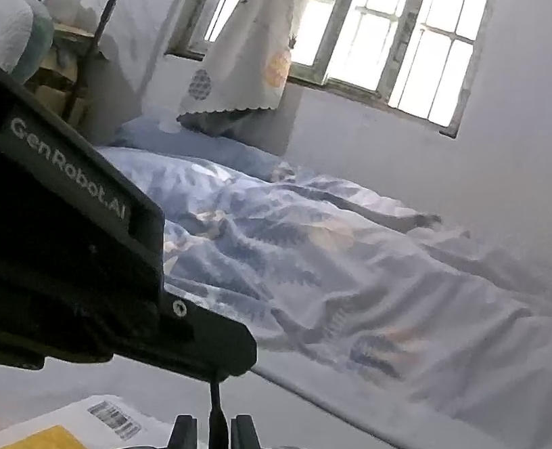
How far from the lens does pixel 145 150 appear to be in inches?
54.82

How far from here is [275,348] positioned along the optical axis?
2.131 feet

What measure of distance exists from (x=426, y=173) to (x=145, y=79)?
948mm

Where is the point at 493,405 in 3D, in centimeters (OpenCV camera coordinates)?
(32.4, 24.8, 65.8)

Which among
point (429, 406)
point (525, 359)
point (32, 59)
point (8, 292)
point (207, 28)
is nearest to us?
point (8, 292)

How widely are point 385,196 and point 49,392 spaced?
3.691 feet

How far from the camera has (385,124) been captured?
1.383m

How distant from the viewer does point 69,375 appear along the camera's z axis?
38.1cm

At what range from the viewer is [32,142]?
0.089 metres

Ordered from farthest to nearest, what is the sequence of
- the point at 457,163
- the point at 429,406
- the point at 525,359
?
the point at 457,163
the point at 525,359
the point at 429,406

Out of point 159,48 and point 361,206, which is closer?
point 361,206

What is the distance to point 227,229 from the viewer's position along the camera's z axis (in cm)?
92.4

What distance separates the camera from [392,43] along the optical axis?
1495 millimetres

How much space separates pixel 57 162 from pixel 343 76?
1525 millimetres

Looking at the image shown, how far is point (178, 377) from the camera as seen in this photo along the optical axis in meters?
0.463

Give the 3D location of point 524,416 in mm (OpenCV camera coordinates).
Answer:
(375, 262, 644)

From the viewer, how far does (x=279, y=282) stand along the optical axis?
798mm

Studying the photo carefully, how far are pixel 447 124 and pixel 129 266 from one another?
1414mm

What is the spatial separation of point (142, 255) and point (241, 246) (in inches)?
29.98

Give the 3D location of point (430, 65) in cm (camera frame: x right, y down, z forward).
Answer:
(48.2, -50.1, 147.3)

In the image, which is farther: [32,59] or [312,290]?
[32,59]

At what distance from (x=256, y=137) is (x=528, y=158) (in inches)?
30.30

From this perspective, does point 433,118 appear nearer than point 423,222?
No
